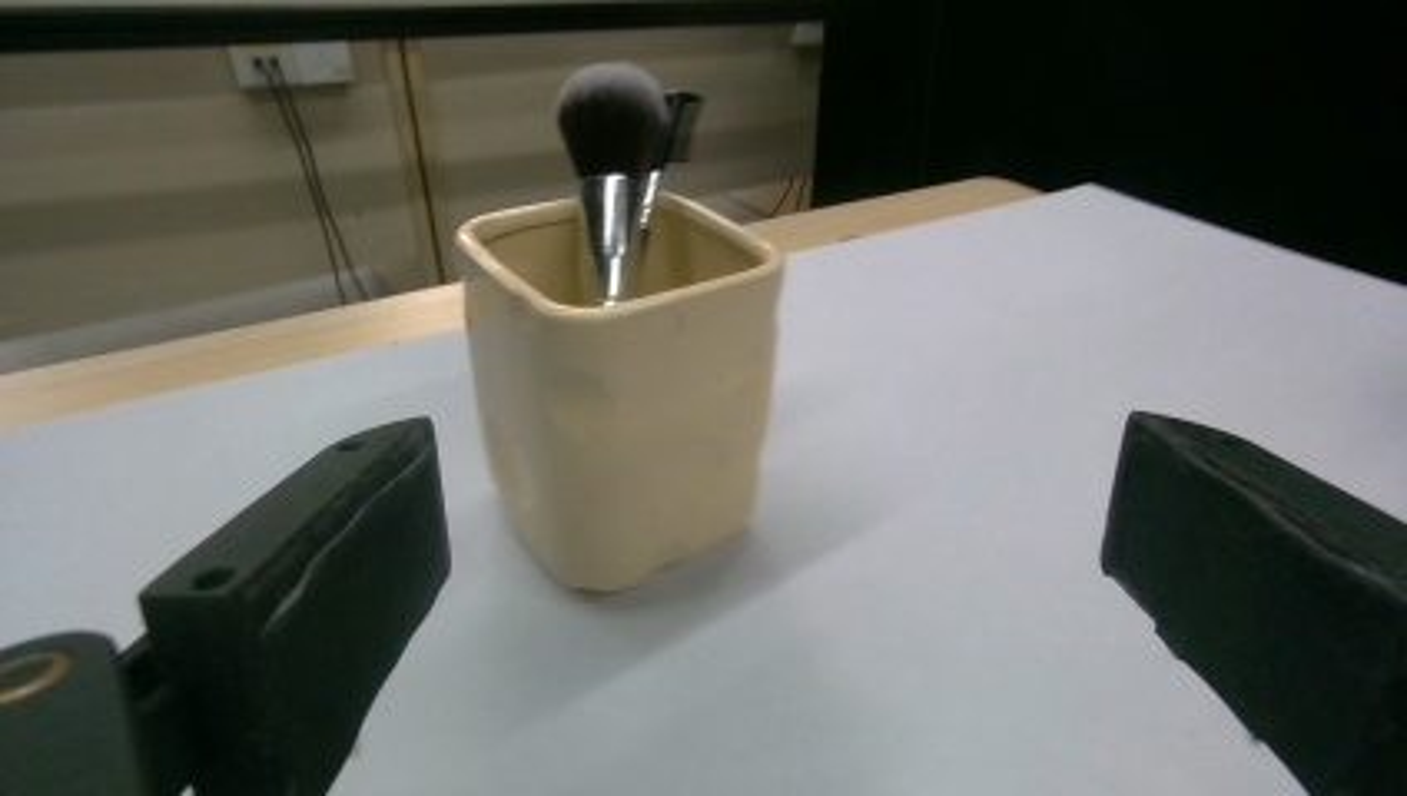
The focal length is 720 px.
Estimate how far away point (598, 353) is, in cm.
18.3
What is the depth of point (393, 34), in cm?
88.8
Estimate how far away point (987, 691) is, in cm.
22.0
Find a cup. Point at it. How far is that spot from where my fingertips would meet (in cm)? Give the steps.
Where the fingertips would meet: at (766, 446), depth ≈ 11.4 cm
Cup: at (622, 389), depth ≈ 19.1 cm
Forward = object depth − fingertip depth = 19.1 − 11.4 = 7.7 cm
Right of the fingertips ≈ -3.2 cm
Down from the fingertips ≈ -1.0 cm
Straight-line distance = √(forward² + right² + down²) = √(7.7² + (-3.2)² + (-1.0)²) = 8.4 cm
